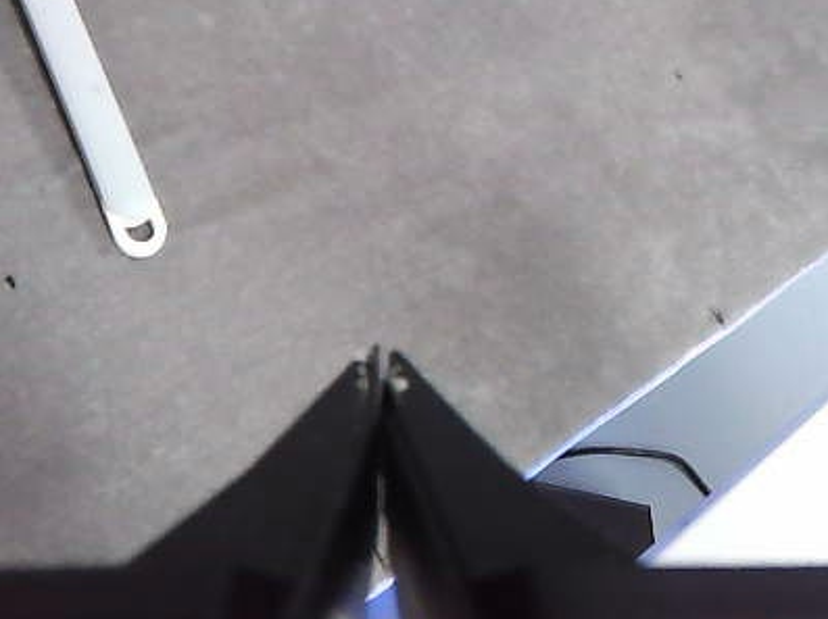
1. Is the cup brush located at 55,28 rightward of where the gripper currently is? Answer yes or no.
No
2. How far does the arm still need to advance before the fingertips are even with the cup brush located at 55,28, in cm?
26.5
